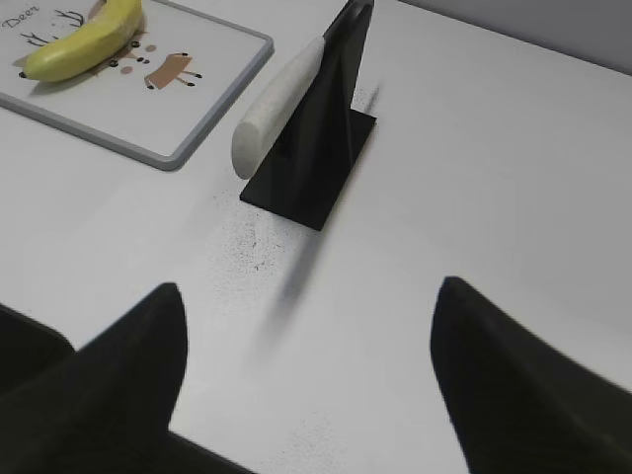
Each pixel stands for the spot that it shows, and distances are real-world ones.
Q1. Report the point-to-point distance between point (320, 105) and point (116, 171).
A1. 0.198 m.

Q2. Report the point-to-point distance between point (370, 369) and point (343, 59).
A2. 0.234 m.

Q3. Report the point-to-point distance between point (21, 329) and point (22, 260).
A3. 0.059 m.

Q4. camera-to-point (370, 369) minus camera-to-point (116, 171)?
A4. -0.080 m.

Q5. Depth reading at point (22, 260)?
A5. 0.372 m.

